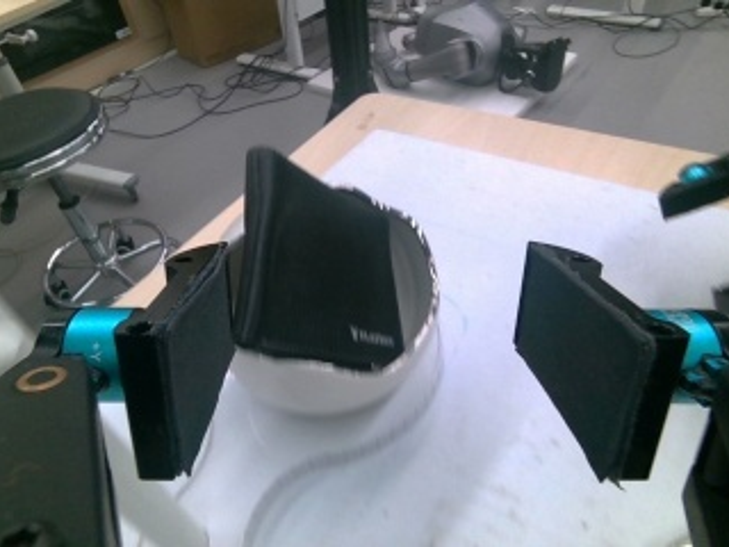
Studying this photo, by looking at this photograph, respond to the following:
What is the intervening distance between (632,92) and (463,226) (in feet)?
5.699

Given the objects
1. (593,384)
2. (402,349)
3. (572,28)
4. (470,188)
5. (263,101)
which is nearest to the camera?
(593,384)

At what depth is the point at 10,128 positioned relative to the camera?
90.7 cm

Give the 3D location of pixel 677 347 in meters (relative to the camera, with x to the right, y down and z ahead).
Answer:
(0.043, 0.010, 0.071)

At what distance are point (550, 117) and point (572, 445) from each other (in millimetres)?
1653

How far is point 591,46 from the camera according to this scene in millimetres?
2106

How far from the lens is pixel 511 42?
175.1 cm

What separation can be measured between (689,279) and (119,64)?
258.7 cm

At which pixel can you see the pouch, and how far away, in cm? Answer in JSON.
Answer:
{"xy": [324, 274], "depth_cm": 25.3}

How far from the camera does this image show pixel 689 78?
1.850 m

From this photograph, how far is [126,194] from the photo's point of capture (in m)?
1.580

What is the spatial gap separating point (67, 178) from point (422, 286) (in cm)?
177.8

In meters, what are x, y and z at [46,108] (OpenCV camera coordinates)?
(-0.647, -0.336, 0.960)

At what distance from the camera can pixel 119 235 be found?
1343 mm

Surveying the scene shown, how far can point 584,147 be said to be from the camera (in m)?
0.519

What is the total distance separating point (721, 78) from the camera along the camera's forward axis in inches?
72.17

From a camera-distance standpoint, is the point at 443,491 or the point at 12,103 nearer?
the point at 443,491

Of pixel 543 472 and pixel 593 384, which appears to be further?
pixel 543 472
